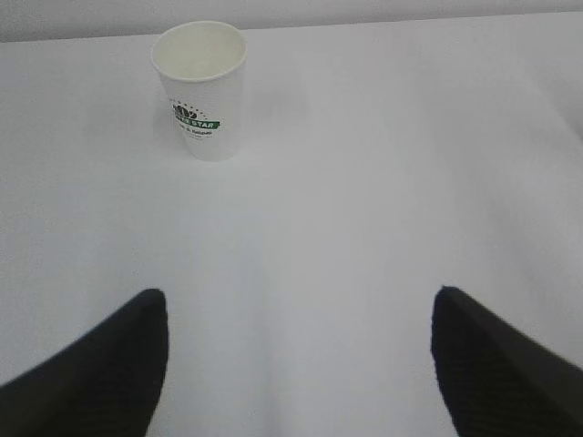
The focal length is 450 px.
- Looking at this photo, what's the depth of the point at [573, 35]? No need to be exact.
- 633 mm.
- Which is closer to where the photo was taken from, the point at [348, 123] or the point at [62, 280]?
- The point at [62, 280].
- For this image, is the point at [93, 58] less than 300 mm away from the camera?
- No.
